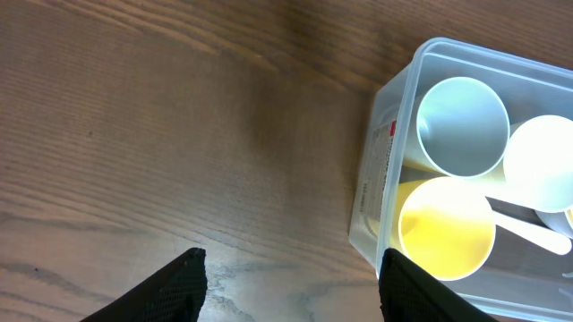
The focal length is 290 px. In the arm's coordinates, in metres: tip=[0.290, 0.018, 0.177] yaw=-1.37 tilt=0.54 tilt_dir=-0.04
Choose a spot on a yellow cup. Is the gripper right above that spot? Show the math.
Yellow cup: at (444, 224)
Spot straight below the gripper: (258, 209)
Gap right in the image ≈ 0.157 m
Gap up in the image ≈ -0.009 m
Image right, in the arm's axes = (cos(yaw), sin(yaw)) = (cos(-1.37), sin(-1.37)) = (0.199, -0.980)
Image up, in the arm's axes = (-sin(yaw), cos(yaw)) = (0.980, 0.199)
Move = gap right · image right + gap up · image up = 0.157 · (0.199, -0.980) + (-0.009) · (0.980, 0.199) = (0.022, -0.156) m
Goal = tip + move = (0.290, 0.018) + (0.022, -0.156) = (0.312, -0.138) m
Length of the move = √(0.022² + (-0.156)²) = 0.158 m
Lined up (within 0.02 m)? 0.158 ≥ 0.02, so no
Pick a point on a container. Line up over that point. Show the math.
Container: at (520, 286)
Spot straight below the gripper: (258, 209)
Gap right in the image ≈ 0.284 m
Gap up in the image ≈ -0.084 m
Image right, in the arm's axes = (cos(yaw), sin(yaw)) = (cos(-1.37), sin(-1.37)) = (0.199, -0.980)
Image up, in the arm's axes = (-sin(yaw), cos(yaw)) = (0.980, 0.199)
Move = gap right · image right + gap up · image up = 0.284 · (0.199, -0.980) + (-0.084) · (0.980, 0.199) = (-0.026, -0.295) m
Goal = tip + move = (0.290, 0.018) + (-0.026, -0.295) = (0.264, -0.277) m
Length of the move = √((-0.026)² + (-0.295)²) = 0.296 m
Already lined up (within 0.02 m)? 0.296 ≥ 0.02, so no
